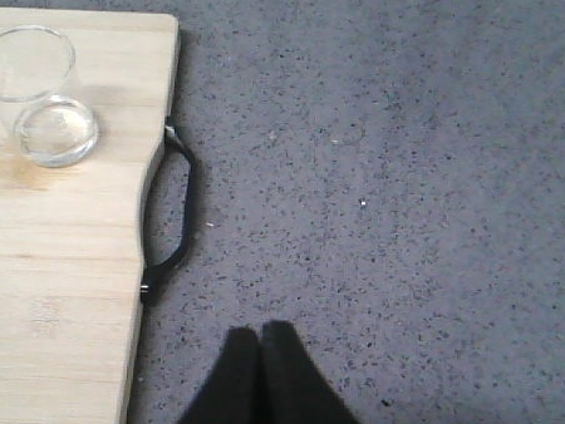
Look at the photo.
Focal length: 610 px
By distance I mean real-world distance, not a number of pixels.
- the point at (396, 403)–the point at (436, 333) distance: 4.2cm
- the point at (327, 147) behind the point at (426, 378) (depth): 6.7cm
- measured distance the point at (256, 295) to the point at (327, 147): 10.5cm
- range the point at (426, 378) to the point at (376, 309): 4.1cm
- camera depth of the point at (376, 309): 32.0cm
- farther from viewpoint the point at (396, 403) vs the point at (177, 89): the point at (177, 89)
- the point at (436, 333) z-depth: 31.5cm
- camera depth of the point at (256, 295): 32.0cm
